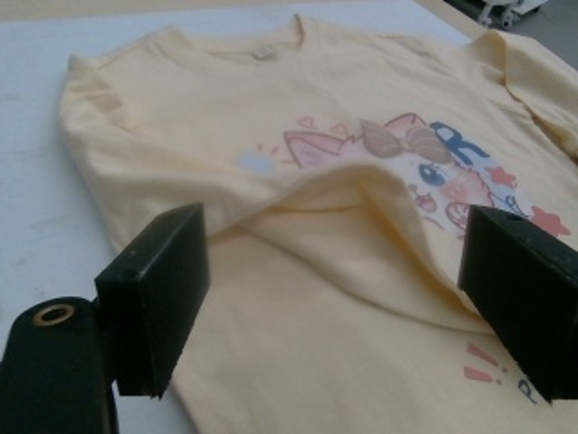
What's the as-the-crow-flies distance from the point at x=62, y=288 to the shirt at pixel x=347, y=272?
13.4 cm
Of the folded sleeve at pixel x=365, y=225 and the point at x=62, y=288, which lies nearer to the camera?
the point at x=62, y=288
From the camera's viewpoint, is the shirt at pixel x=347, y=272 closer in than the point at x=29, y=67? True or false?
true
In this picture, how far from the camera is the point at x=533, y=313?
7.6 cm
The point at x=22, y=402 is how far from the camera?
4.9 cm
